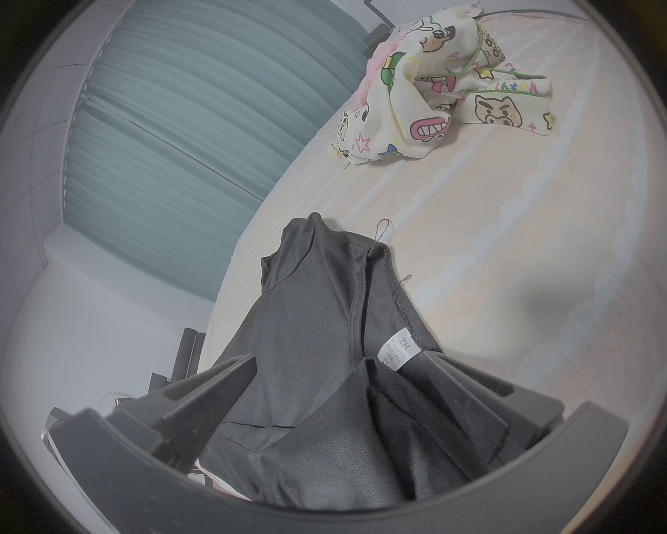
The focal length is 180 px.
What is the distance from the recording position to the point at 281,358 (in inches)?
7.84

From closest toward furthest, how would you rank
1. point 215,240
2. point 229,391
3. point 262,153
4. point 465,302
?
point 229,391, point 465,302, point 262,153, point 215,240

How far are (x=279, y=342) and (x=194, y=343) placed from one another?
83.68 inches

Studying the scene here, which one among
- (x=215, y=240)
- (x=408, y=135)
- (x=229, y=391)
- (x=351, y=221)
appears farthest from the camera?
(x=215, y=240)

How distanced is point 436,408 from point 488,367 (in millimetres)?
35

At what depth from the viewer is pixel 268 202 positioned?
97.0cm

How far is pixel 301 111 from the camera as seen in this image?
3.619 feet

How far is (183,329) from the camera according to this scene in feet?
5.401

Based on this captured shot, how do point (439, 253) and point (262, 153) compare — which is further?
point (262, 153)

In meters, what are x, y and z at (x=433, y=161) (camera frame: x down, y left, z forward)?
(-0.114, -0.107, 0.161)

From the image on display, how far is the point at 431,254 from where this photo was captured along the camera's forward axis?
125mm

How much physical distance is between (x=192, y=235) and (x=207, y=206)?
395 mm

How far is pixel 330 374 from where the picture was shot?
0.451 feet

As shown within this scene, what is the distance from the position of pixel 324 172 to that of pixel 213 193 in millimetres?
1498

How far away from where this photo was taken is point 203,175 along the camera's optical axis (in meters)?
1.241

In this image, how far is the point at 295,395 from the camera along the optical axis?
0.153 meters

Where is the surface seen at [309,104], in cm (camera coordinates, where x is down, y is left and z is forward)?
(-125.0, 18.8, 107.8)

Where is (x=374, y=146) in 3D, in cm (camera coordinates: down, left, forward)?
(-14.6, -5.0, 19.1)

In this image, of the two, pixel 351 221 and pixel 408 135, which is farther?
pixel 351 221

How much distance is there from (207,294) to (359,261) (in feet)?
8.630

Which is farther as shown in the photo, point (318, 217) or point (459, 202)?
point (318, 217)

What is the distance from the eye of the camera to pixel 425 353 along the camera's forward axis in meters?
0.085

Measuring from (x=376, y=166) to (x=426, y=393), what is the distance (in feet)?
0.897
